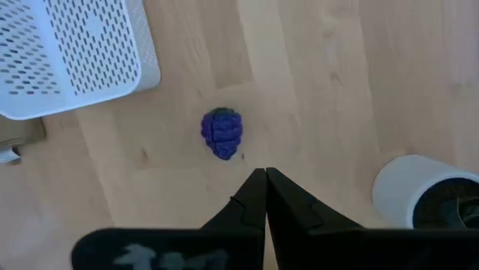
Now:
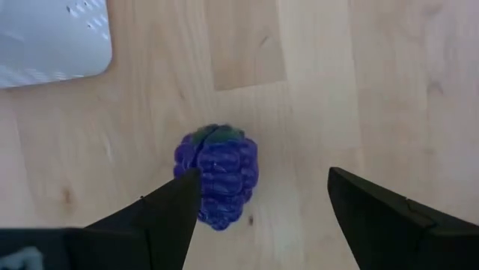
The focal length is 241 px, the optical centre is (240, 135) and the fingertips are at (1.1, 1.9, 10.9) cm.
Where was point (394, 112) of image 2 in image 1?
[314, 92]
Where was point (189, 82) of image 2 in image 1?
[203, 86]
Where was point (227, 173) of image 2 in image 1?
[227, 130]
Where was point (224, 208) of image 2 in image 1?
[227, 147]
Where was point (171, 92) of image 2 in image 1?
[193, 93]
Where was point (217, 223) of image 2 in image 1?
[224, 156]
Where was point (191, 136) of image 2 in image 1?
[208, 114]
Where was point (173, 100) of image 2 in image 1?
[195, 96]
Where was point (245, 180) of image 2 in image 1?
[236, 132]
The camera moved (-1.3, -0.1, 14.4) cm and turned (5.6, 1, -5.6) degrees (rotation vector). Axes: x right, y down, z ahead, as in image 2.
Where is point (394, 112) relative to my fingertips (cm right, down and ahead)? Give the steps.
Match in image 1: (314, 92)
Lens distortion: small
Corrected for the turn = (314, 92) rotated by (-5.6, -1, 5.6) degrees = (311, 123)
Parallax in x = 311 − 394 = -83 px
Pixels from centre = 311 − 240 = 71 px
Depth = (focal length × move right − pixels from centre × move ahead) ÷ parallax = (241 × (-1.3) − 71 × 14.4) ÷ (-83) = (-313.3 − 1022.4) ÷ (-83) = -1335.7 ÷ (-83) = 16.1 cm
Right of the camera = (x − centre x) × depth ÷ focal length = (394 − 240) × 16.1 ÷ 241 = 10.3 cm
Down from the camera = (y − centre y) × depth ÷ focal length = (112 − 135) × 16.1 ÷ 241 = -1.5 cm
From the fingertips = (right, down, depth) − fingertips = (10.3, -1.5, 16.1) − (1.1, 1.9, 10.9) = (9.2, -3.4, 5.2) cm
Would closing now pinch that exact spot? no
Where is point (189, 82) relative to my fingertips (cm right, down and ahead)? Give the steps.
Match in image 1: (203, 86)
Lens distortion: small
Corrected for the turn = (203, 86) rotated by (-5.6, -1, 5.6) degrees = (203, 106)
Parallax in y = 106 − 82 = 24 px
Pixels from centre = 106 − 135 = -29 px
Depth = (focal length × move down − pixels from centre × move ahead) ÷ parallax = (241 × (-0.1) − (-29) × 14.4) ÷ 24 = (-24.1 − (-417.6)) ÷ 24 = 393.5 ÷ 24 = 16.4 cm
Right of the camera = (x − centre x) × depth ÷ focal length = (189 − 240) × 16.4 ÷ 241 = -3.5 cm
Down from the camera = (y − centre y) × depth ÷ focal length = (82 − 135) × 16.4 ÷ 241 = -3.6 cm
From the fingertips = (right, down, depth) − fingertips = (-3.5, -3.6, 16.4) − (1.1, 1.9, 10.9) = (-4.6, -5.5, 5.5) cm
Would closing now pinch that exact spot? no
